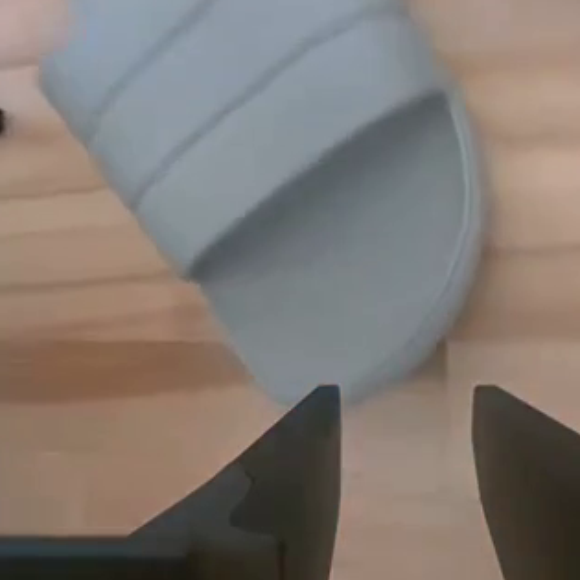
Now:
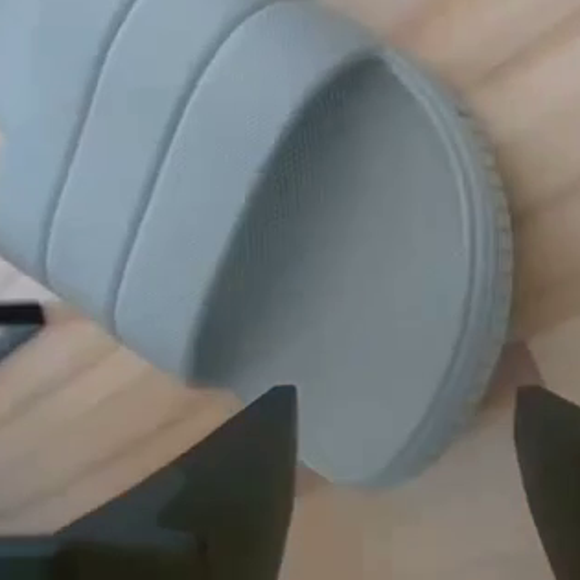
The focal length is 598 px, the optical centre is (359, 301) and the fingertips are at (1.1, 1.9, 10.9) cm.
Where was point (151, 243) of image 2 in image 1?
[207, 159]
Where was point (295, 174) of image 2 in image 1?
[344, 156]
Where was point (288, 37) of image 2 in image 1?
[393, 52]
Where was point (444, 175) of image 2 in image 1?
[455, 203]
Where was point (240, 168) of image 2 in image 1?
[313, 140]
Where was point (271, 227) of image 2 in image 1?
[308, 188]
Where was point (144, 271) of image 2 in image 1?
[188, 176]
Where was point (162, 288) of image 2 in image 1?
[202, 197]
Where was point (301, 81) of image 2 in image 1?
[390, 95]
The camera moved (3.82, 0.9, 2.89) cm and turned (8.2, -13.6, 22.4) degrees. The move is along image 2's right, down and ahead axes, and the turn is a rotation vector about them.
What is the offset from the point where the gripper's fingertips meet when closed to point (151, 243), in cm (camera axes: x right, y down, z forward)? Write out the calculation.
In image 1: (207, 159)
Lens distortion: small
Corrected for the turn = (207, 159) rotated by (-8.2, 13.6, -22.4) degrees = (326, 287)
Disparity in x = 326 - 151 = 175 px
Pixels from centre = 326 - 359 = -33 px
Depth = (focal length * move right - pixels from centre * move ahead) / disparity = (598 * 3.82 - (-33) * 2.89) / 175 = (2284.36 - (-95.37)) / 175 = 2379.73 / 175 = 13.6 cm
Right of the camera = (x - centre x) * depth / focal length = (151 - 359) * 13.6 / 598 = -4.7 cm
Down from the camera = (y - centre y) * depth / focal length = (243 - 301) * 13.6 / 598 = -1.3 cm
Offset = (right, down, depth) - fingertips = (-4.7, -1.3, 13.6) - (1.1, 1.9, 10.9) = (-5.8, -3.2, 2.7) cm
Between the fingers? no
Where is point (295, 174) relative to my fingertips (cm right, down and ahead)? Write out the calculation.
In image 1: (344, 156)
Lens distortion: small
Corrected for the turn = (344, 156) rotated by (-8.2, 13.6, -22.4) degrees = (445, 230)
Disparity in x = 445 - 295 = 150 px
Pixels from centre = 445 - 359 = 86 px
Depth = (focal length * move right - pixels from centre * move ahead) / disparity = (598 * 3.82 - 86 * 2.89) / 150 = (2284.36 - 248.54) / 150 = 2035.82 / 150 = 13.6 cm
Right of the camera = (x - centre x) * depth / focal length = (295 - 359) * 13.6 / 598 = -1.5 cm
Down from the camera = (y - centre y) * depth / focal length = (174 - 301) * 13.6 / 598 = -2.9 cm
Offset = (right, down, depth) - fingertips = (-1.5, -2.9, 13.6) - (1.1, 1.9, 10.9) = (-2.6, -4.8, 2.7) cm
Between the fingers? no
